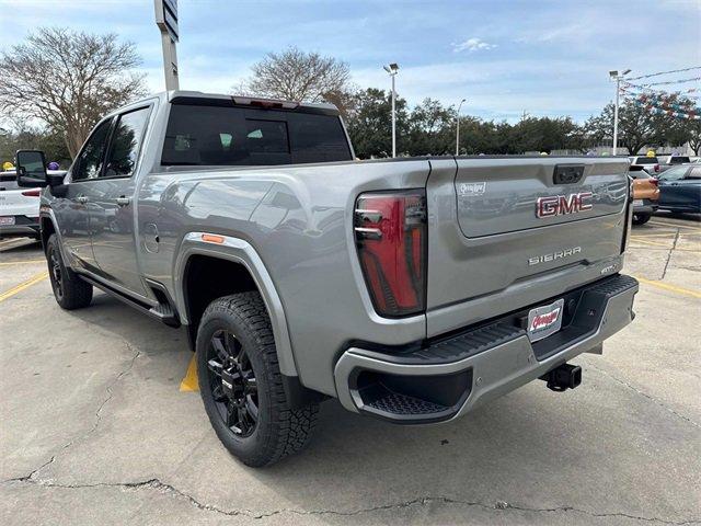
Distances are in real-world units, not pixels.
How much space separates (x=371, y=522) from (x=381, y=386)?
654mm

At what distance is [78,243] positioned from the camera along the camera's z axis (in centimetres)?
473

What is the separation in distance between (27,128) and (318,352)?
41804mm

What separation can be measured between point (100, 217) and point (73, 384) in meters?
1.25

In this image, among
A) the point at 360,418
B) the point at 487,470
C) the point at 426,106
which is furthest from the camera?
the point at 426,106

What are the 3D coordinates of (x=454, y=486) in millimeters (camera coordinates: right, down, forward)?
(502, 1081, 2600)

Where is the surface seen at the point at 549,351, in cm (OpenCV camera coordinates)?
(91, 41, 247)

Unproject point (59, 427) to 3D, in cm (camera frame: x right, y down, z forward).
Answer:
(-176, 100, 325)

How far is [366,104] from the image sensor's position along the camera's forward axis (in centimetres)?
5103

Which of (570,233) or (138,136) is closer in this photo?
(570,233)

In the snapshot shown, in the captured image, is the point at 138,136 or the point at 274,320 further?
the point at 138,136

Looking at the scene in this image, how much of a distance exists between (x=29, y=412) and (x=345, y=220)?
9.08ft

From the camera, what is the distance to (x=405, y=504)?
8.10 ft

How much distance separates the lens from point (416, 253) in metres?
1.99

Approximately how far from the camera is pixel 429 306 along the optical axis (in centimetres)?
205

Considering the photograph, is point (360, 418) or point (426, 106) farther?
point (426, 106)

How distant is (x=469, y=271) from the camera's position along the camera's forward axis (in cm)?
215

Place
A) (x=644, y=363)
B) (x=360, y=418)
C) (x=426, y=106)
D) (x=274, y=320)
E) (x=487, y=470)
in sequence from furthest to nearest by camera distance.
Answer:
(x=426, y=106) → (x=644, y=363) → (x=360, y=418) → (x=487, y=470) → (x=274, y=320)

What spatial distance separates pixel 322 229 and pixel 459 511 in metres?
1.42

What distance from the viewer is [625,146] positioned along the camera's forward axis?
6269 centimetres

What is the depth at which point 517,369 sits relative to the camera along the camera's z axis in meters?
2.21

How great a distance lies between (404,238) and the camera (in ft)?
6.42

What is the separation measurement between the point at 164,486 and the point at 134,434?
625 mm
